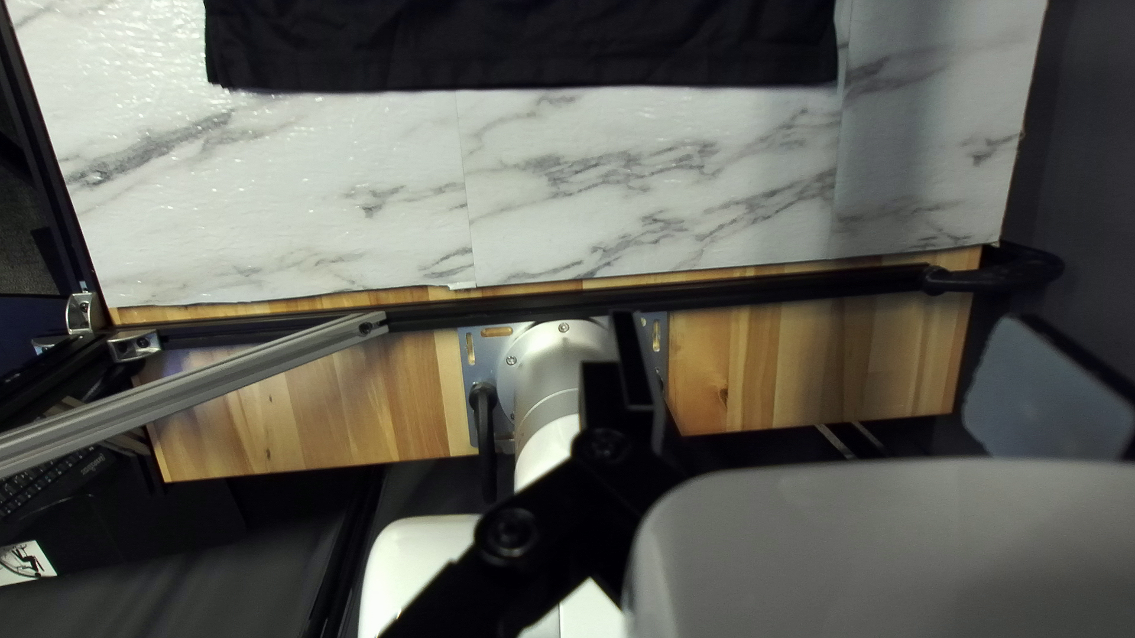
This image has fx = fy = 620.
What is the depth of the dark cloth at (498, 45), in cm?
46.4
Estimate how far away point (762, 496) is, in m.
0.076
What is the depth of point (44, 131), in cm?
47.1
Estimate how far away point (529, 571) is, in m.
0.092
